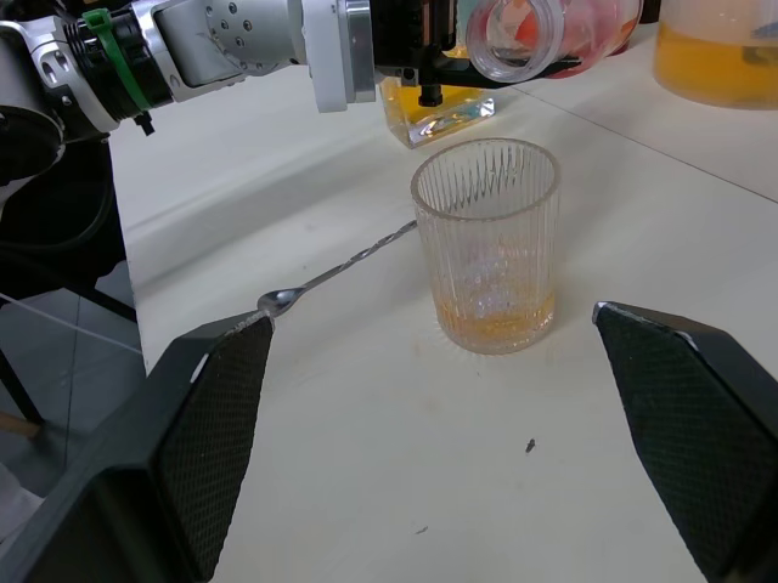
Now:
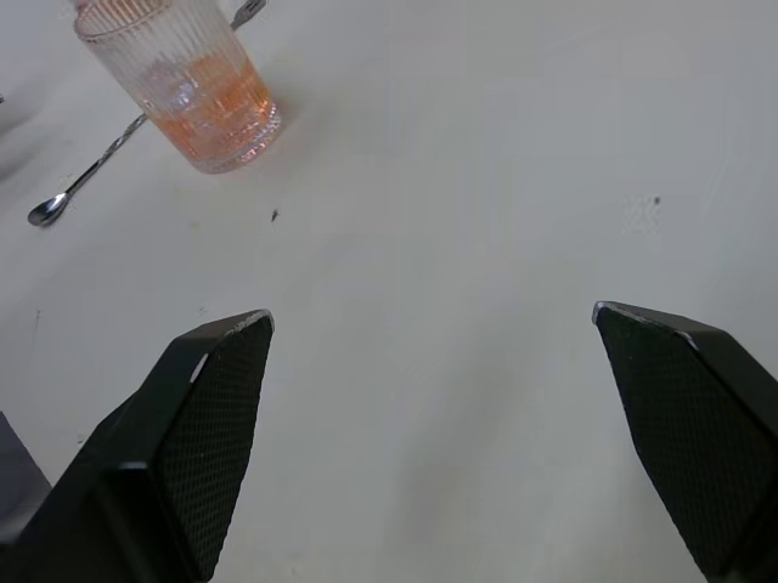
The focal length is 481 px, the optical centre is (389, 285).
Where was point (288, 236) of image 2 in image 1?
[546, 481]
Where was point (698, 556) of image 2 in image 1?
on the gripper
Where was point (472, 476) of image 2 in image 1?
out of view
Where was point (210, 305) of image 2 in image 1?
[439, 529]
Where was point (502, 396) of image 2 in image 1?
out of view
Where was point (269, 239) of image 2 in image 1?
[521, 472]
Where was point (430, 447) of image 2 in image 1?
out of view
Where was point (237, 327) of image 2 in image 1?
on the gripper
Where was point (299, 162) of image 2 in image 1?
[568, 380]
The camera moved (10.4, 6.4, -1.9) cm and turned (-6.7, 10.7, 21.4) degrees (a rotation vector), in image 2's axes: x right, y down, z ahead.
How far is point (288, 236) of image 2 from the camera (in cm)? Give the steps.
Same point in image 1: (546, 481)
Lens distortion: small
Without the rotation = (546, 481) rotated by (6.7, -10.7, -21.4) degrees = (495, 363)
Parallax in x = 495 - 288 = 207 px
Pixels from centre = 495 - 389 = 106 px
Depth = (focal length * move right - pixels from centre * move ahead) / parallax = (481 * 10.4 - 106 * (-1.9)) / 207 = (5002.4 - (-201.4)) / 207 = 5203.8 / 207 = 25.1 cm
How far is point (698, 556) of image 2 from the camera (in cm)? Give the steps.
Same point in image 1: it moves with the camera, so can't triangulate
Estimated depth: about 7.1 cm
